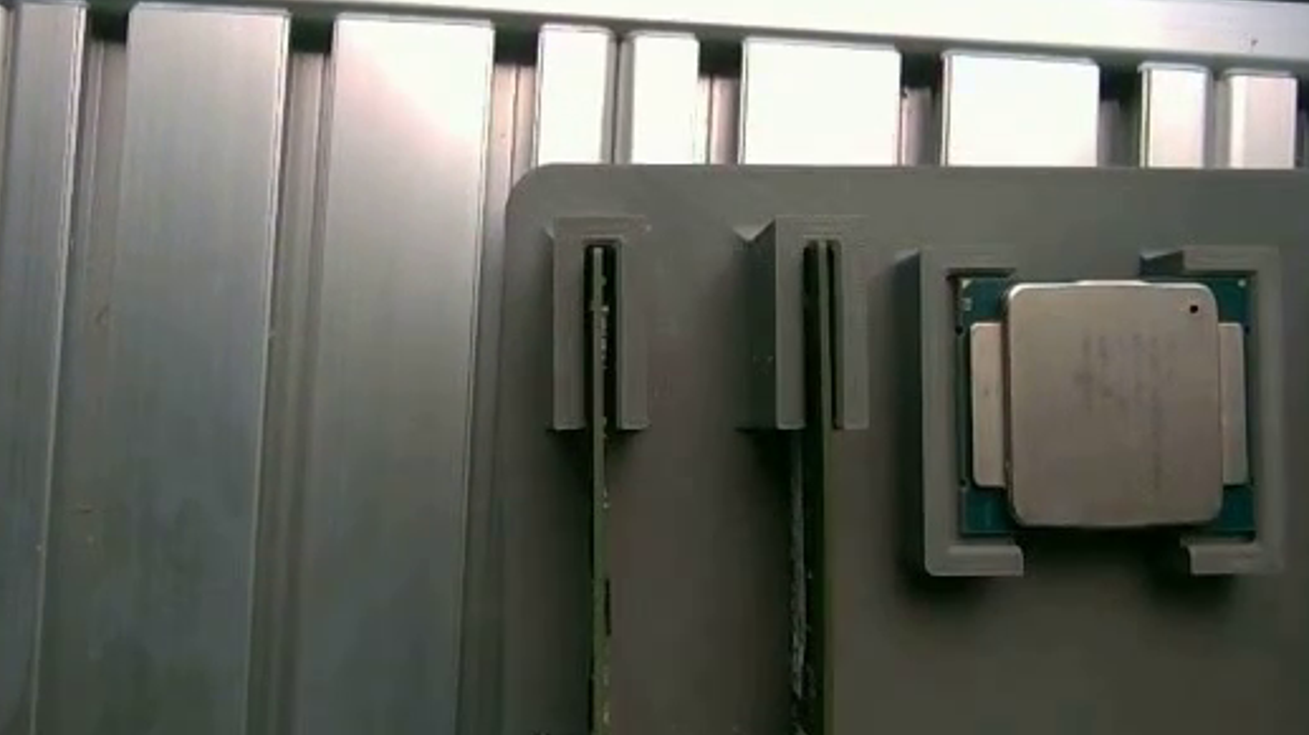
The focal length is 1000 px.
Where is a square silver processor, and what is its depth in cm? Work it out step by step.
Pixel: (1113, 364)
Edge pixels: (1114, 284), (1114, 526)
Span in pixels = 526 − 284 = 242 px
Actual span ≈ 4.2 cm
Depth = focal length × actual span / span in pixels = 1000 × 4.2 / 242 = 17.4 cm
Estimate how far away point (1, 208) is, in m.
0.191
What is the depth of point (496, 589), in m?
0.189
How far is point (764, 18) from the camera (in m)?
0.195
